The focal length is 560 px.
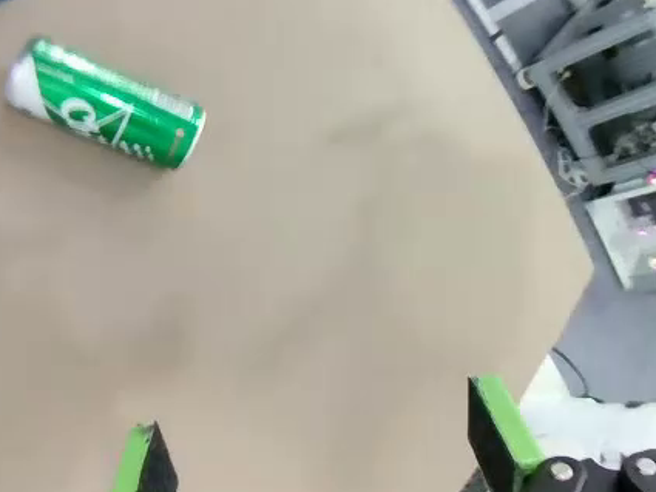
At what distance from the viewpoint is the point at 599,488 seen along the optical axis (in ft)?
0.309

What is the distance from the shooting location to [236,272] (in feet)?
1.376

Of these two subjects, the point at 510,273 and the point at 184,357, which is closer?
the point at 184,357

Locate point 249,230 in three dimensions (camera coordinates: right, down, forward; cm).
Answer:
(-6.1, -1.2, 43.0)

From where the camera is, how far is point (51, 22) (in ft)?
1.147

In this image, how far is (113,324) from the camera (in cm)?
35.6

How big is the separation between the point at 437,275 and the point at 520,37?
1.746 meters

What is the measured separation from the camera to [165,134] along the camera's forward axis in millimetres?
351

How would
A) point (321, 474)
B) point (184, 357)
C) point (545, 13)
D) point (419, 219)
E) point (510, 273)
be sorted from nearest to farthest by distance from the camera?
1. point (184, 357)
2. point (321, 474)
3. point (419, 219)
4. point (510, 273)
5. point (545, 13)

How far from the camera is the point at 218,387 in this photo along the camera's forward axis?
0.397m

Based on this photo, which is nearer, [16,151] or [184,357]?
[16,151]

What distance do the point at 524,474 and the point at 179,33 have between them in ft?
1.348

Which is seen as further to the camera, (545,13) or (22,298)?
(545,13)

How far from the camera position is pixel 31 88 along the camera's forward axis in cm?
30.8

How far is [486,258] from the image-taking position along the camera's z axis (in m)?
0.612

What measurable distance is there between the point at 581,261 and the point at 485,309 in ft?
0.837

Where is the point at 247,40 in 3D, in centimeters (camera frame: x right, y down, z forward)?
(-6.7, -17.6, 45.4)

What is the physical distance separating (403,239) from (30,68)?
36.1 centimetres

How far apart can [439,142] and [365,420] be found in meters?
0.298

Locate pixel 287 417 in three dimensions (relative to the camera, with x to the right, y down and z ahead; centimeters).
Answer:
(-3.1, 13.6, 43.0)

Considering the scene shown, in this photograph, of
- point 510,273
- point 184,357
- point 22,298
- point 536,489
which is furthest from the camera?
point 510,273

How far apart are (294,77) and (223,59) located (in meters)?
0.070

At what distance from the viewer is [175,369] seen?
1.242 feet
